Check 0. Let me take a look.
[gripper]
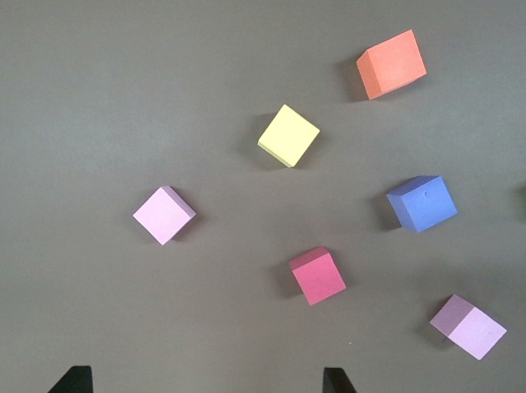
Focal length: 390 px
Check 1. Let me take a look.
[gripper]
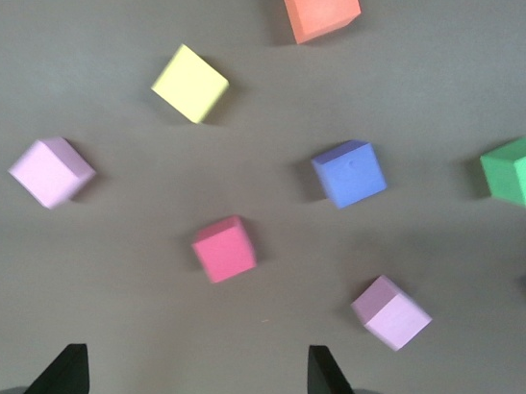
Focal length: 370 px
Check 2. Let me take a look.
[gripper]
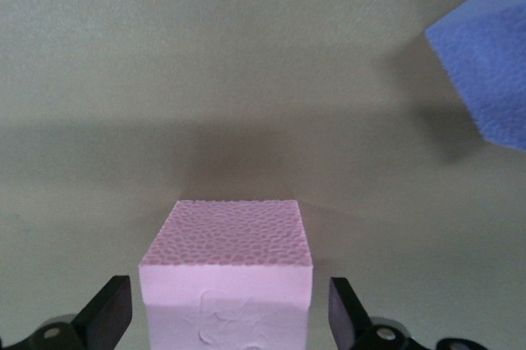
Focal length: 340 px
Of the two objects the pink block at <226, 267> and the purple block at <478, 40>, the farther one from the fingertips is the purple block.
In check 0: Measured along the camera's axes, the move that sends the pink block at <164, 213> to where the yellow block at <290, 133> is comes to 177mm to the right, 107mm up and 34mm back.
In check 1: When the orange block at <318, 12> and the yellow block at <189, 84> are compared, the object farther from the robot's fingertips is the orange block.
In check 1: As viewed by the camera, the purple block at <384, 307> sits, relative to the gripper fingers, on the right.
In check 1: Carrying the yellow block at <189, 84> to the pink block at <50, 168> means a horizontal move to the left in the frame.
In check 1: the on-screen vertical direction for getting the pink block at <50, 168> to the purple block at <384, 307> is down
